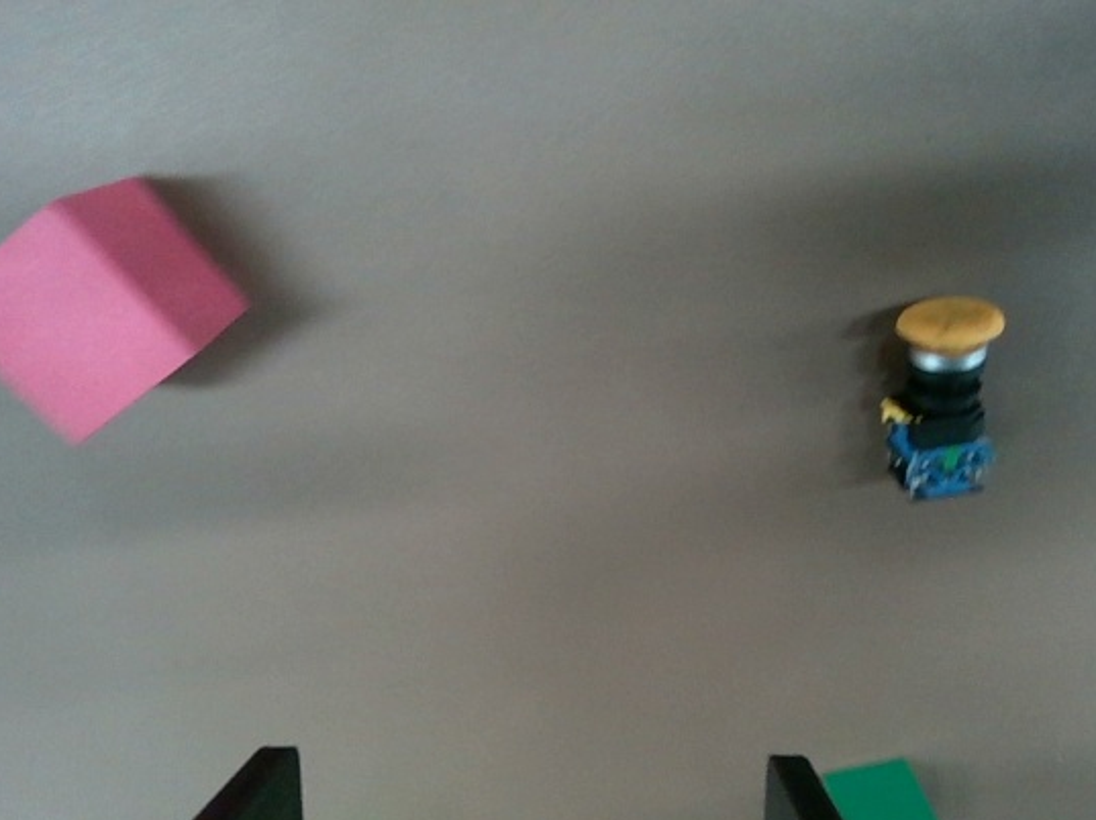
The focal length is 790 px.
The red cube measures 80 mm across.
The distance from the red cube at (90, 302) to the button at (939, 396) is 310 mm.
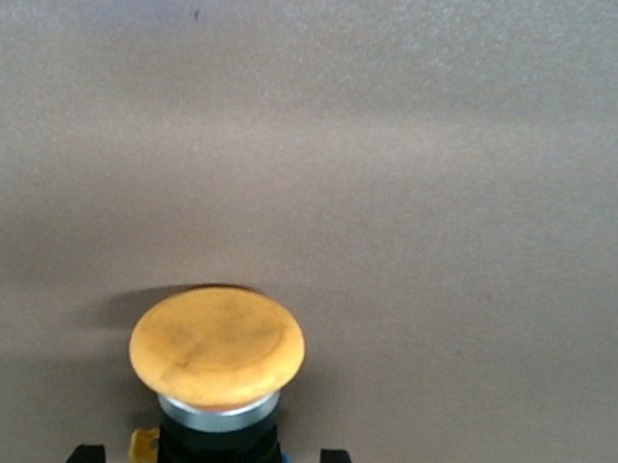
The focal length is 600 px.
The button measures 39 mm across.
